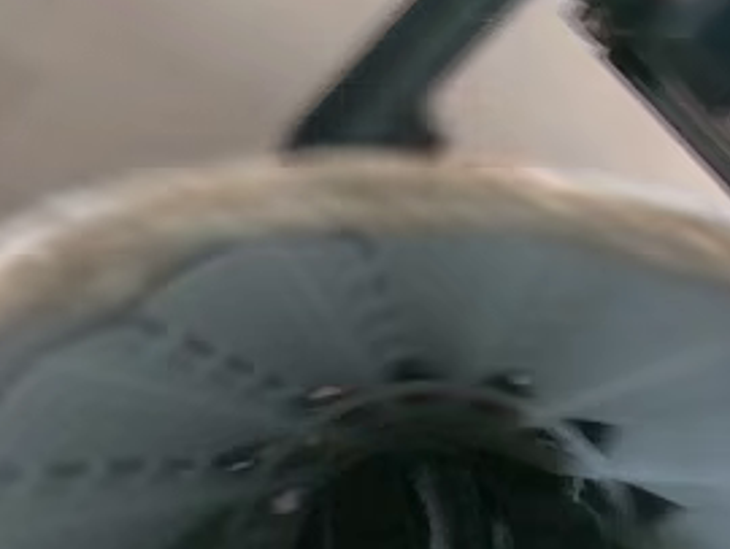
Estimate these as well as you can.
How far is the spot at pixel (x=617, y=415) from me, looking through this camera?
About 78 millimetres
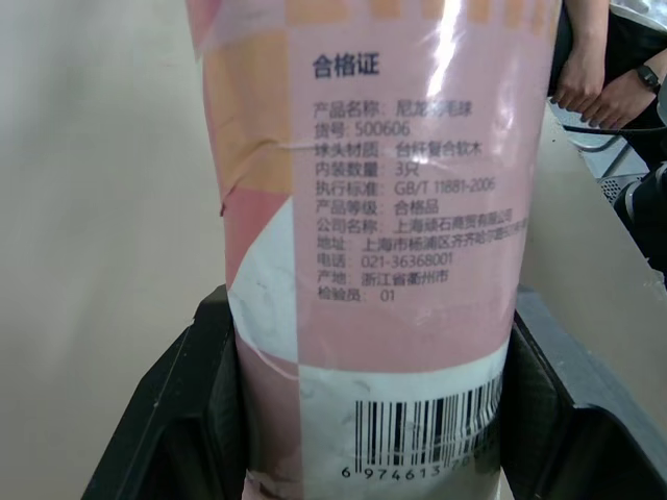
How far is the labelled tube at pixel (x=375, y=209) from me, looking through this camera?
About 55 millimetres
